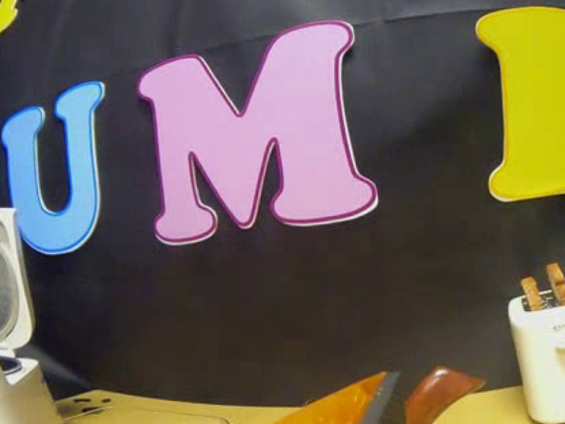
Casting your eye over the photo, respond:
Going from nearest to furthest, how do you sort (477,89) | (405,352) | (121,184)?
1. (477,89)
2. (405,352)
3. (121,184)

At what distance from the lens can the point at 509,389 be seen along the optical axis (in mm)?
557

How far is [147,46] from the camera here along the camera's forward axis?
69.6cm

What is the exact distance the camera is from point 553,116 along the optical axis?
49.3 cm

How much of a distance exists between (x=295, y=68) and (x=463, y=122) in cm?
26.0

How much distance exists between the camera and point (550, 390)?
1.272 ft

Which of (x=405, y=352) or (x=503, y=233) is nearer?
(x=503, y=233)

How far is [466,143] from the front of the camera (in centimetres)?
54.3

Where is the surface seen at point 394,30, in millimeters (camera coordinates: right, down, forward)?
(141, -295, 560)

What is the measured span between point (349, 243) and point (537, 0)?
49.7cm

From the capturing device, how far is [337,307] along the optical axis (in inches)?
25.02

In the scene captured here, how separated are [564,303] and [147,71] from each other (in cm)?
75.0

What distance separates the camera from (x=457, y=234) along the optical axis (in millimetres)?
566

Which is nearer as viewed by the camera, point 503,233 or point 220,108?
point 503,233

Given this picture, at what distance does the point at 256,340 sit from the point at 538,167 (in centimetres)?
53.4

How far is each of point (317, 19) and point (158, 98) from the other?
28.8cm

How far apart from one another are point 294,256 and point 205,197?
0.166 metres

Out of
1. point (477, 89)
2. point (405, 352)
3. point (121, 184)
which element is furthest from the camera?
point (121, 184)

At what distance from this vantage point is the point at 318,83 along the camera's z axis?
1.950ft

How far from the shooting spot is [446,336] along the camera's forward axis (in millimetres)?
597

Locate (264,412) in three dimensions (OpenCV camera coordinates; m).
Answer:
(-0.070, 0.392, 0.708)

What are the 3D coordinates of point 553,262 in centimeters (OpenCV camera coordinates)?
(38.2, 9.1, 53.1)
